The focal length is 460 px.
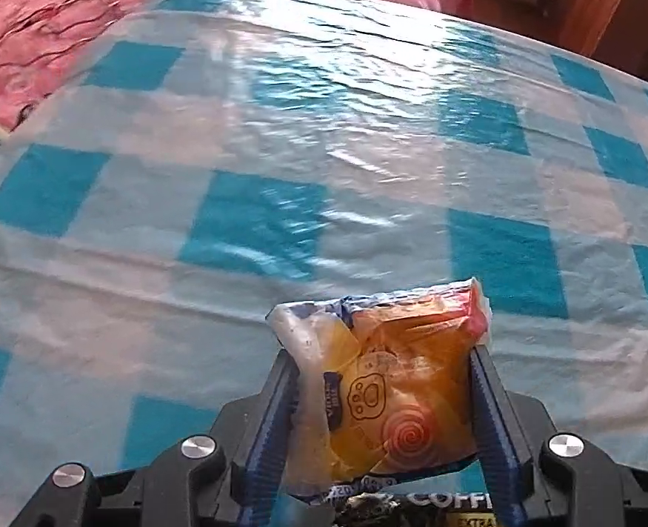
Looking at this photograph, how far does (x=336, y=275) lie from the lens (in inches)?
7.17

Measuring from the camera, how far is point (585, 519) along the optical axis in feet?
0.175

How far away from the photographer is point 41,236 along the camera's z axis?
17.6 centimetres

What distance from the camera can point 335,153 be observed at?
8.85 inches

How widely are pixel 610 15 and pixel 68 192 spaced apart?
1559mm

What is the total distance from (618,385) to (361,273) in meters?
0.124

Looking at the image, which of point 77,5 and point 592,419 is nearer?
point 592,419

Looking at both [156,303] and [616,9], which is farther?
[616,9]

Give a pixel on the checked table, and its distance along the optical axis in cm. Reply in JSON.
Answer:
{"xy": [538, 177], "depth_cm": 23.4}

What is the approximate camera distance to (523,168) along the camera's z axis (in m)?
0.237

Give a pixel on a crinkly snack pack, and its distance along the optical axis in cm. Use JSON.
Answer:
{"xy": [390, 392], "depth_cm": 11.0}

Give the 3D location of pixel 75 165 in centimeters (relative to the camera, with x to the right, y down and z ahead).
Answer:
(-12.7, -4.7, 20.1)

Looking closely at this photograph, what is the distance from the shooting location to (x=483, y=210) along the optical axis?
8.40 inches

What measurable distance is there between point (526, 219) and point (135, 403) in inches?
7.67

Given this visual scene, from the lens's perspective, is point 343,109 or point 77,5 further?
point 77,5

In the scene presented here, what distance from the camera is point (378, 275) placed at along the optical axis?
0.604ft

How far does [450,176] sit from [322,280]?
3.73 inches

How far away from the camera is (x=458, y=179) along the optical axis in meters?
0.224

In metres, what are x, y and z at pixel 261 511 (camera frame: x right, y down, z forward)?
(-0.013, 0.046, 0.076)
